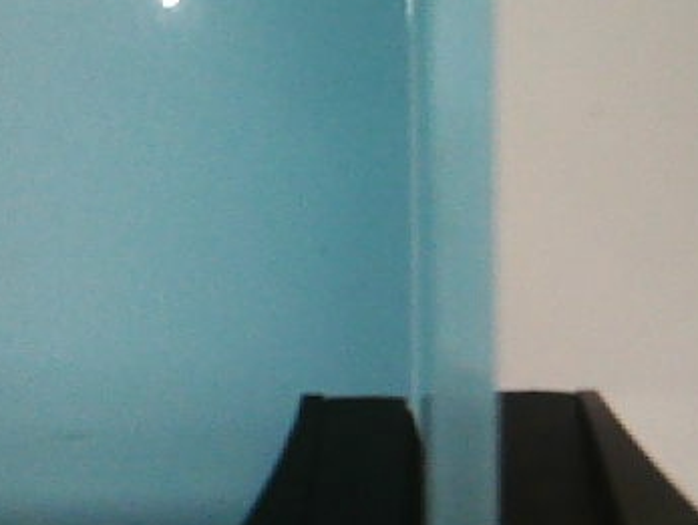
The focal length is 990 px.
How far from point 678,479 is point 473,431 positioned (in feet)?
0.88

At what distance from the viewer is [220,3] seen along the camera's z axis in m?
0.19

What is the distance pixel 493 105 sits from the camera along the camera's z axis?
31.6 centimetres

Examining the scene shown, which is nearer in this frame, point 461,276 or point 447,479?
point 447,479

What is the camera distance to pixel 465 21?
0.824 feet

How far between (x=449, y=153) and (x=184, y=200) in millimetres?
70

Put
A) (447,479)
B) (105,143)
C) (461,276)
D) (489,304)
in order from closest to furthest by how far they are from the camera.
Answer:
(447,479) → (105,143) → (461,276) → (489,304)

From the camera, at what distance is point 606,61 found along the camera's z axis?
1.033ft

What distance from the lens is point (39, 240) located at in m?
0.19

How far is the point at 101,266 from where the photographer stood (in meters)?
0.19

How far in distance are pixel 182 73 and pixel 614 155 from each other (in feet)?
0.58

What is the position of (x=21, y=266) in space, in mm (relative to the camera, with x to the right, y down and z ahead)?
(-60, 0, 191)

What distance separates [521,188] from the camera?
12.60 inches

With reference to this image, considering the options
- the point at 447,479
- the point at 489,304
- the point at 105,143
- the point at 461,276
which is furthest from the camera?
the point at 489,304

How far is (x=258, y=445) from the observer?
203 mm

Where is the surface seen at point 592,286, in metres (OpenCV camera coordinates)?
(0.081, 0.008, 0.326)

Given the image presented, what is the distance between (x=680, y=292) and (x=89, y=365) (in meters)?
0.21

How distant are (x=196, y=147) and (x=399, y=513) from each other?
11.8 cm

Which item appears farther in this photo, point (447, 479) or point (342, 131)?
point (342, 131)

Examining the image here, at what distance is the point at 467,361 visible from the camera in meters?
0.23

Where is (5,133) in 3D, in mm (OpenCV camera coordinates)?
(-62, -24, 185)

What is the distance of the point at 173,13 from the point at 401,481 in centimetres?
12.0

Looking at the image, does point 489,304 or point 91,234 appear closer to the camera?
point 91,234
